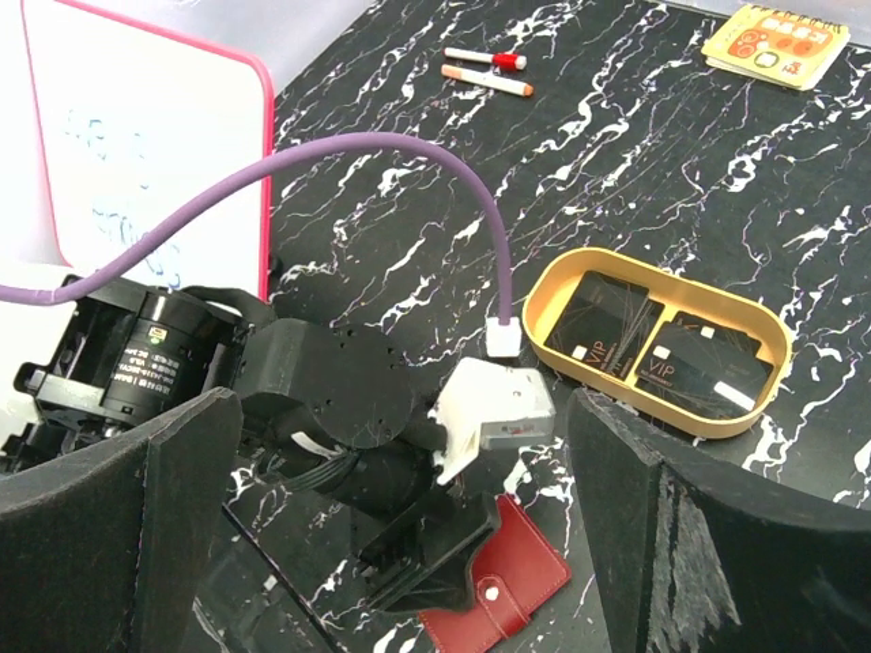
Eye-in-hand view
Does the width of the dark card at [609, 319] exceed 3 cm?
Yes.
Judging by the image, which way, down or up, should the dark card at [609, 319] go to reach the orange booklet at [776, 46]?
Up.
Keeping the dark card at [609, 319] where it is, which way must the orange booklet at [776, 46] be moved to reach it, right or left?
Left.
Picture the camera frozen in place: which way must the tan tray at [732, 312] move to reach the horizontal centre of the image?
Left.
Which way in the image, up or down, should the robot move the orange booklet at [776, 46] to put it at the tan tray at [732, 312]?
Down.
